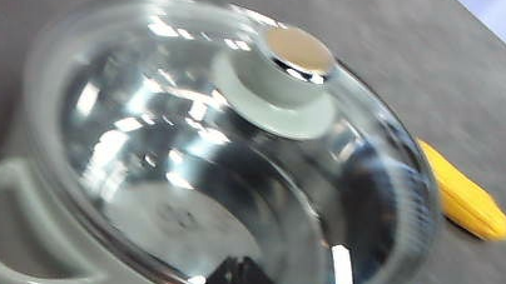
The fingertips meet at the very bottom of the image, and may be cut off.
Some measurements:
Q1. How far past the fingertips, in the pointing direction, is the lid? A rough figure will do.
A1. 28 centimetres

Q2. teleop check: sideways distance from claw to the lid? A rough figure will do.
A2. 3 centimetres left

